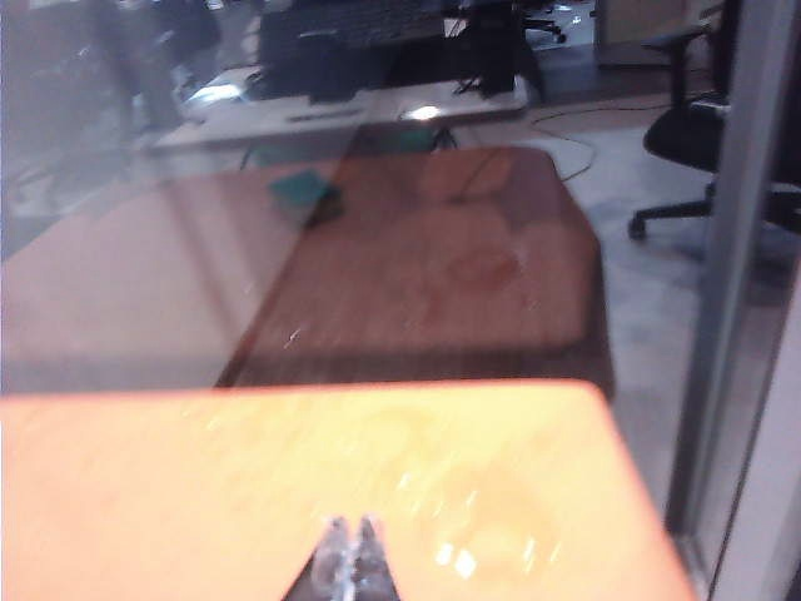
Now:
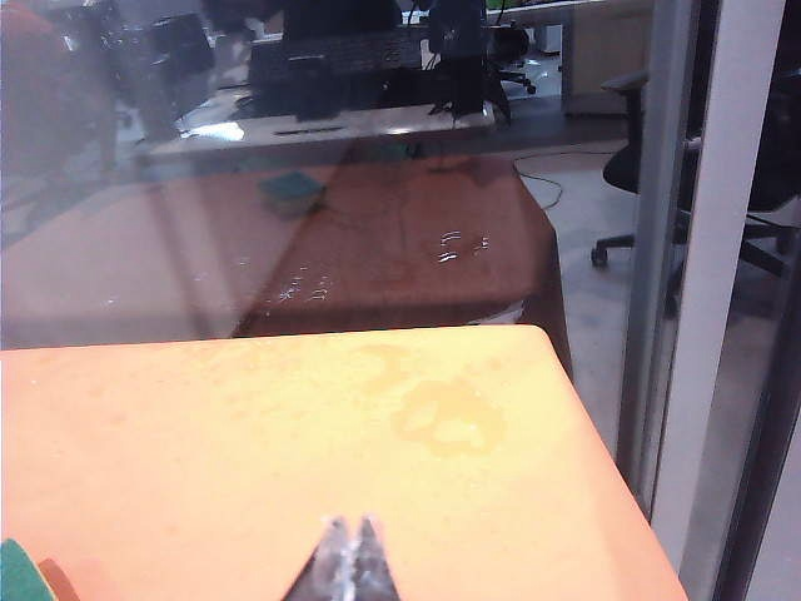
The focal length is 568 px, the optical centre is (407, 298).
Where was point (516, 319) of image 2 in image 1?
[560, 371]
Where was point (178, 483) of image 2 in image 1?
out of view
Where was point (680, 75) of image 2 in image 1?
[772, 89]
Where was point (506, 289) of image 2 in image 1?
[547, 330]
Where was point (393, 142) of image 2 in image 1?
[416, 126]
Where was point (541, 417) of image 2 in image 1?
[597, 526]
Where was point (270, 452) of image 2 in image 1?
[276, 564]
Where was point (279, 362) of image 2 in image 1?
[288, 429]
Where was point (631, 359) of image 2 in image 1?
[689, 403]
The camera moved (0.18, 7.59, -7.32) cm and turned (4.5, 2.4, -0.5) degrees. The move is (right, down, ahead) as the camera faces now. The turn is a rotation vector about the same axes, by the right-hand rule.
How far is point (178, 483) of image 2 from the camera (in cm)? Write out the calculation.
Same point in image 1: out of view, so can't triangulate
Depth ≈ 37.8 cm
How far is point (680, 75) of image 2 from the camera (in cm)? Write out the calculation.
Same point in image 1: (772, 89)
Lens distortion: small
With the camera's turn undone = (772, 89) rotated by (-4.5, -2.4, 0.5) degrees = (732, 146)
Parallax in y = 146 - 75 = 71 px
Pixels from centre = 146 - 298 = -152 px
Depth = (focal length · move down - pixels from centre · move ahead) / parallax = (568 · 7.59 - (-152) · (-7.32)) / 71 = (4311.12 - 1112.64) / 71 = 3198.48 / 71 = 45.0 cm
